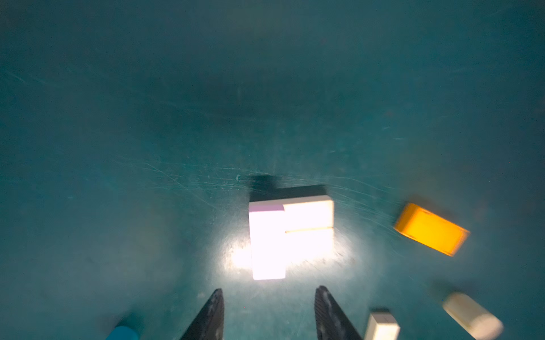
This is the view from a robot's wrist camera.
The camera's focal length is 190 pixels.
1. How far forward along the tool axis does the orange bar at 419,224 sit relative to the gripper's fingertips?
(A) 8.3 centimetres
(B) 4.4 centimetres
(A) 8.3 centimetres
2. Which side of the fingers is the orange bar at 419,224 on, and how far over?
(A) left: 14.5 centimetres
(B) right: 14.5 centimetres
(B) right: 14.5 centimetres
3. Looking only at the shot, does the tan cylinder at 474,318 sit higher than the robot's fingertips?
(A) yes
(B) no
(B) no
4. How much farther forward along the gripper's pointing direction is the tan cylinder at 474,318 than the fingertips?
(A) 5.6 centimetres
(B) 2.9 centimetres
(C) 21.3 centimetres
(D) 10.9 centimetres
(A) 5.6 centimetres
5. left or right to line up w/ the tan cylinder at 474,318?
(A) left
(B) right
(B) right
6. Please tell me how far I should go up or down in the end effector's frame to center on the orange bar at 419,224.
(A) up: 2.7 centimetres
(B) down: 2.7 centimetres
(B) down: 2.7 centimetres
